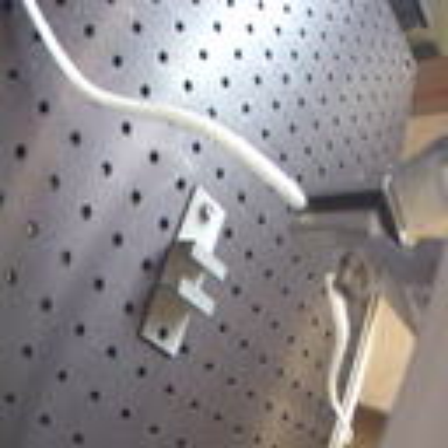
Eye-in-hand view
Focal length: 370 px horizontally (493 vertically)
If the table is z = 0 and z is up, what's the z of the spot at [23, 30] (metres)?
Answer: 0.000 meters
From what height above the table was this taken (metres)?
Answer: 0.226 meters
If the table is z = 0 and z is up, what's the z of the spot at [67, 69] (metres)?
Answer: 0.027 meters
